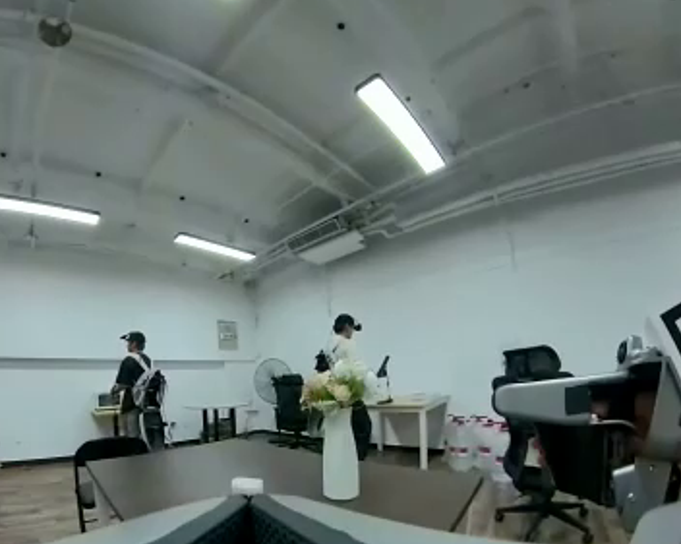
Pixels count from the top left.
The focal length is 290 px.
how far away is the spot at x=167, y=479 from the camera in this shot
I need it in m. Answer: Around 0.640 m.
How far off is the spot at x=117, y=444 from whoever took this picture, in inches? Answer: Approximately 40.8 in.
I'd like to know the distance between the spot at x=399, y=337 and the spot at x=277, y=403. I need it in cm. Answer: They're about 186.3 cm apart.
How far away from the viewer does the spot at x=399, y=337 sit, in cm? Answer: Somewhere near 383.1 cm.
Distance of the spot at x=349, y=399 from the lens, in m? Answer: 0.647 m, roughly.
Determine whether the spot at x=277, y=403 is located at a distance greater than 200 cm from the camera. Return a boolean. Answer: true
